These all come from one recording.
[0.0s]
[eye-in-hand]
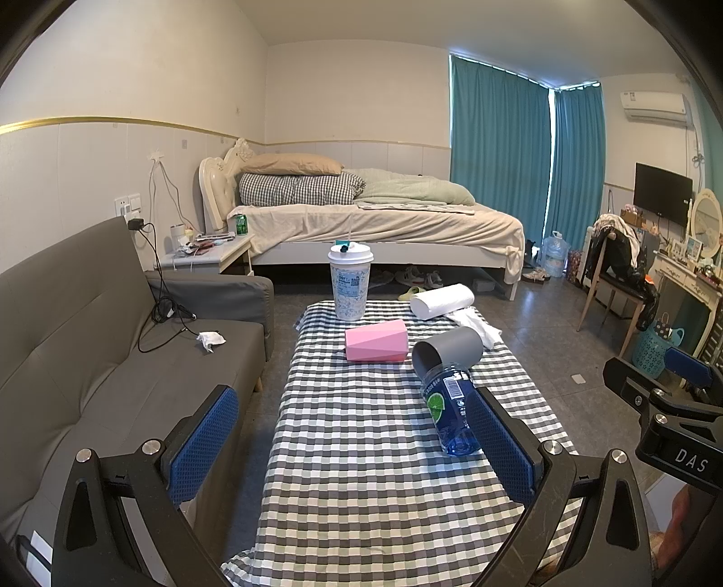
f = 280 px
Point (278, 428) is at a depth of thirty-two centimetres.
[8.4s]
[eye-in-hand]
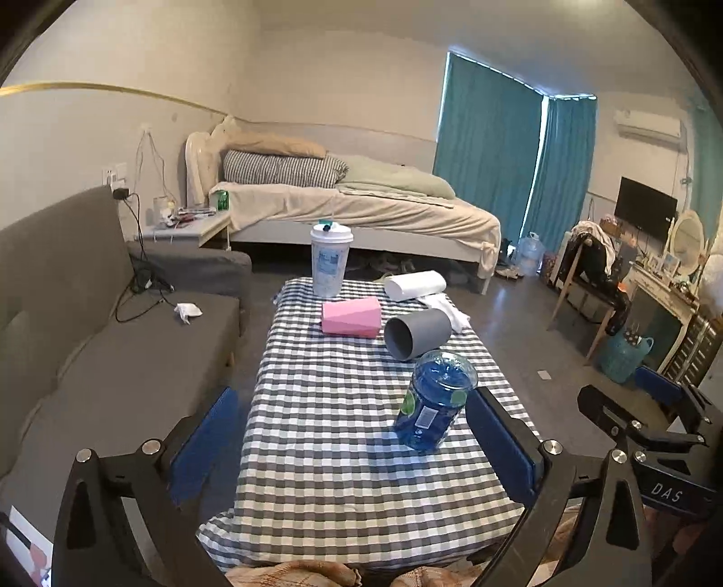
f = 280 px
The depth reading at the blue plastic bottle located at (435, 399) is twenty-six centimetres.
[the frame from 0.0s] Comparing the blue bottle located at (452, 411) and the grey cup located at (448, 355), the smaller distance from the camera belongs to the blue bottle.
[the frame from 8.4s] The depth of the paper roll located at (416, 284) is sixty-one centimetres.
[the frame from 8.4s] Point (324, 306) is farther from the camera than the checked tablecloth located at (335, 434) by fifteen centimetres.
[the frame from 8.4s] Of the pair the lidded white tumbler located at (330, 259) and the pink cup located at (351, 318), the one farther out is the lidded white tumbler.
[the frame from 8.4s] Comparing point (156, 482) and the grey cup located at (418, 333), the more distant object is the grey cup located at (418, 333).
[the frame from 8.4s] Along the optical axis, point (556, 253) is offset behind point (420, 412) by two hundred twelve centimetres.
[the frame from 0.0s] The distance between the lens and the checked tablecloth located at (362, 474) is twenty-seven centimetres.
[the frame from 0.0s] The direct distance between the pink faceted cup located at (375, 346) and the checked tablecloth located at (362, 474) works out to twenty centimetres.
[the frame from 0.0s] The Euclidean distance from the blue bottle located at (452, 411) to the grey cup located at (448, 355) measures ten centimetres.
